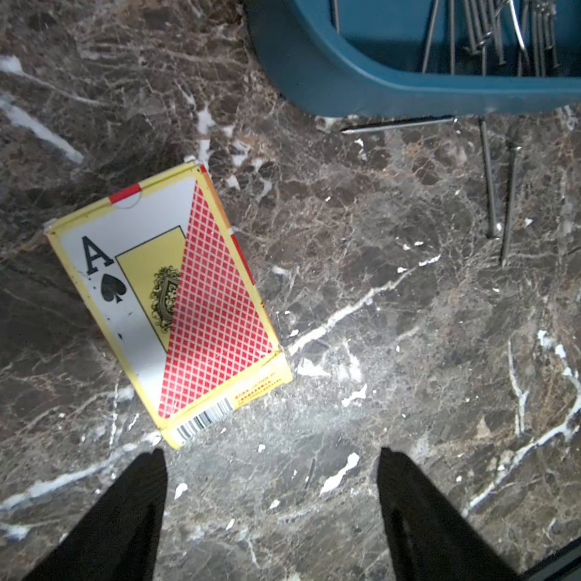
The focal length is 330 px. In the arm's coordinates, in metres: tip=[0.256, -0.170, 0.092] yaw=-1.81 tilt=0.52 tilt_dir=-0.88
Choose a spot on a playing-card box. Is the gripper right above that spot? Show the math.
Playing-card box: at (147, 249)
Spot straight below the gripper: (232, 391)
Error right in the image ≈ -0.036 m
Error up in the image ≈ 0.061 m
Image right, in the arm's axes = (cos(yaw), sin(yaw)) = (cos(-1.81), sin(-1.81)) = (-0.237, -0.972)
Image up, in the arm's axes = (-sin(yaw), cos(yaw)) = (0.972, -0.237)
Move = error right · image right + error up · image up = -0.036 · (-0.237, -0.972) + 0.061 · (0.972, -0.237) = (0.068, 0.021) m
New position = tip + move = (0.256, -0.170) + (0.068, 0.021) = (0.324, -0.149) m
Length of the move = √(0.068² + 0.021²) = 0.071 m
Lined up (within 0.02 m)? 0.071 ≥ 0.02, so no
